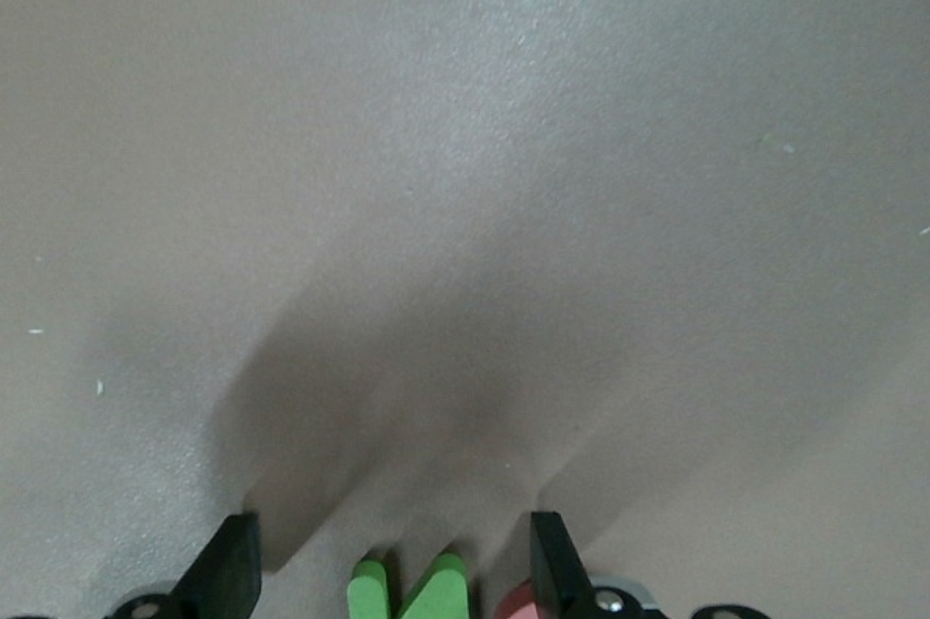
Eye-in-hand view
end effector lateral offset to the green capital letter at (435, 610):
Right: 11 mm
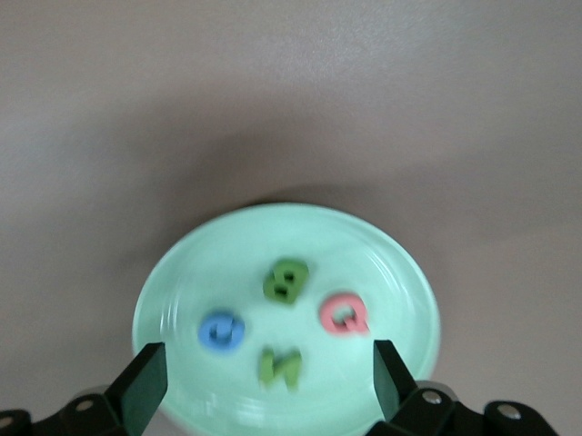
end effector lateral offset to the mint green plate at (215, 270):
Left: 40 mm
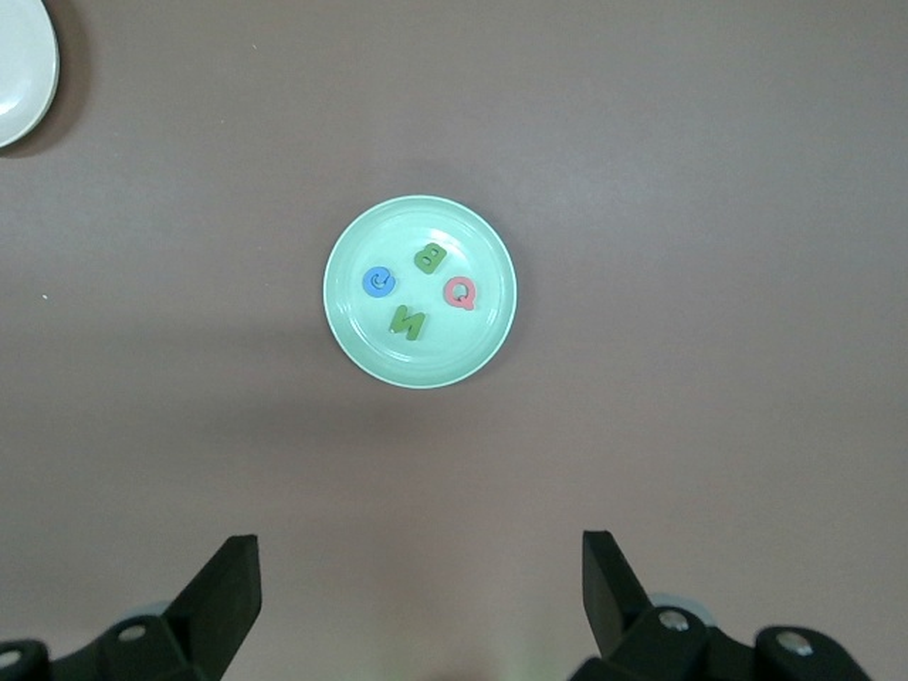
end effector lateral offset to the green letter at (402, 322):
Left: 44 mm
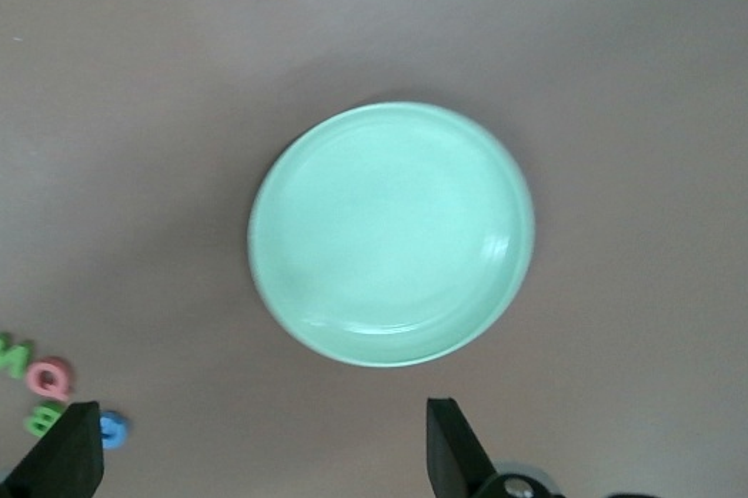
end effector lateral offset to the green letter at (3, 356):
Left: 231 mm
